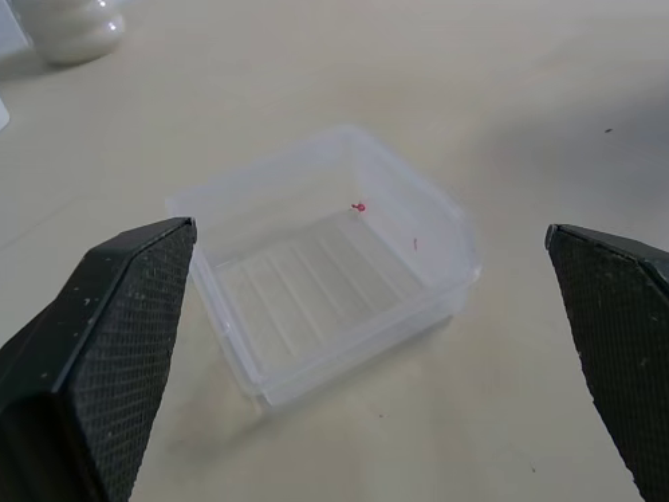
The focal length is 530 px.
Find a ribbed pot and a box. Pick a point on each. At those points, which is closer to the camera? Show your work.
Ribbed pot: pixel (73, 15), depth ≈ 56.0 cm
Box: pixel (337, 271), depth ≈ 25.3 cm
Compare the depths: 25.3 < 56.0
Closer: box
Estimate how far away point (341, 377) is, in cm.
20.4
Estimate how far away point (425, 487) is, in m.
0.165
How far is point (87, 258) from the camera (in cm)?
7.5
